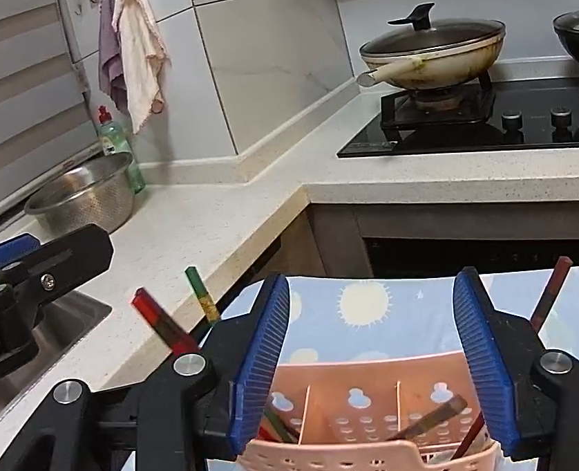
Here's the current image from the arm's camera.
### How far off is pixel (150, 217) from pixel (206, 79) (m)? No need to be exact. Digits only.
0.29

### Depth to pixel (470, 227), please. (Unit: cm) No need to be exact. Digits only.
65

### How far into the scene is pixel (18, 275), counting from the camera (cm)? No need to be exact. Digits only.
11

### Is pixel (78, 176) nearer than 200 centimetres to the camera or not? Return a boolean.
True

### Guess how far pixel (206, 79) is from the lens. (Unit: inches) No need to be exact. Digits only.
30

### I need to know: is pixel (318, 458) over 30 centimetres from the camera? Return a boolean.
False

